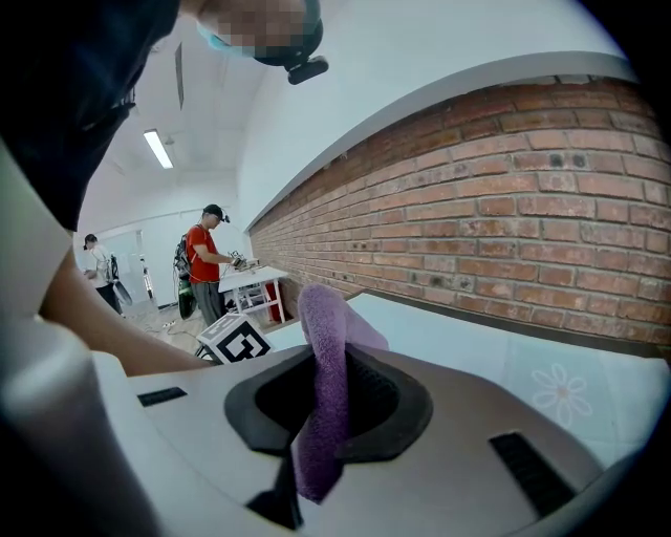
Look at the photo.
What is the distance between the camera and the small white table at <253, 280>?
Depth: 124.3 cm.
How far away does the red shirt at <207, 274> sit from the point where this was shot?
Its depth is about 127.7 cm.
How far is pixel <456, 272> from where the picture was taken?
I'd say 43.2 cm.
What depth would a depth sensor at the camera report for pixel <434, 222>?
I'd say 46.6 cm.
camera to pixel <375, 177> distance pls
Looks like 61.3 cm.
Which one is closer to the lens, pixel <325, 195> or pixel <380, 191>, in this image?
That's pixel <380, 191>.
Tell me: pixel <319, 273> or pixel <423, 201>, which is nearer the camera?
Pixel <423, 201>, I think.
